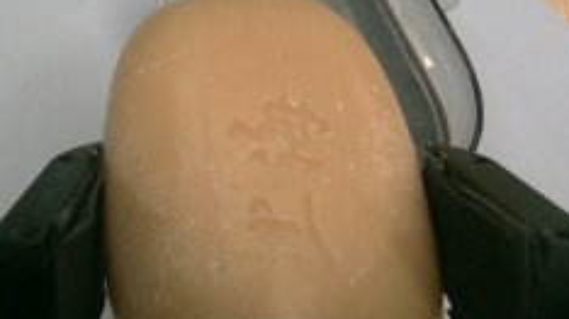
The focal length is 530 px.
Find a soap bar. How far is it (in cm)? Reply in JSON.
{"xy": [271, 261], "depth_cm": 7.2}
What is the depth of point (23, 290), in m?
0.069
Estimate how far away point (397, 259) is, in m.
0.079
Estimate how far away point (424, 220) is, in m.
0.087
